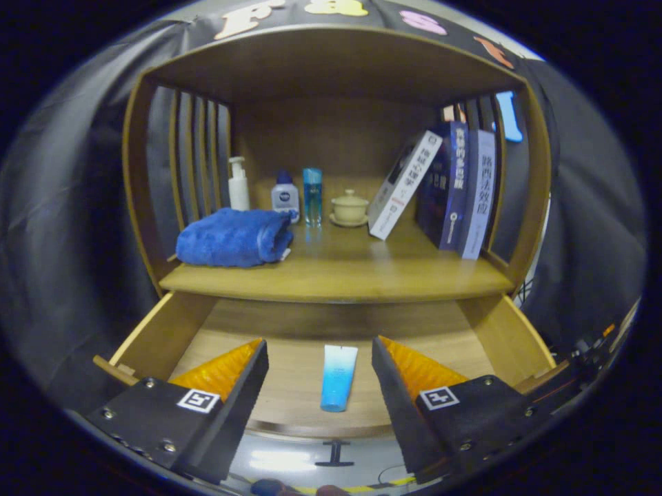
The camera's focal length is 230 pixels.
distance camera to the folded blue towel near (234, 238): 11 inches
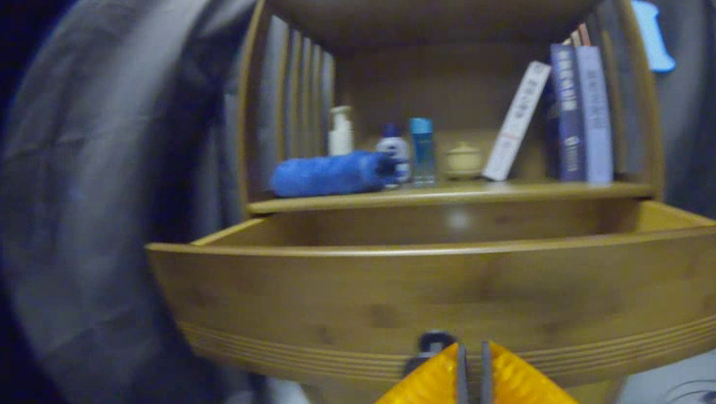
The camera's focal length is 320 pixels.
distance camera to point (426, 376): 4 inches
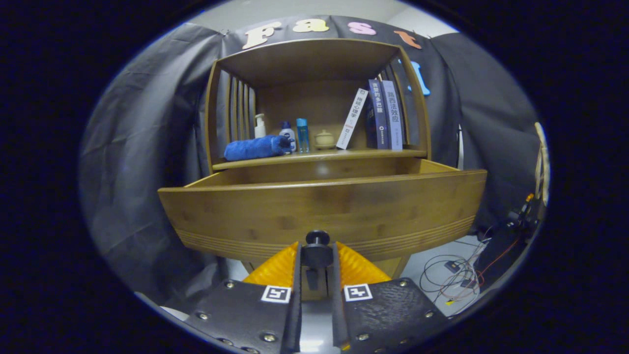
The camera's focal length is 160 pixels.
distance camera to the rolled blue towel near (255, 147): 15 inches
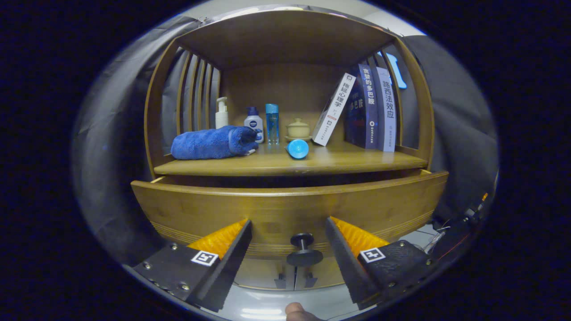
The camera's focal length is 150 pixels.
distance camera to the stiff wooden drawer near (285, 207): 6 inches
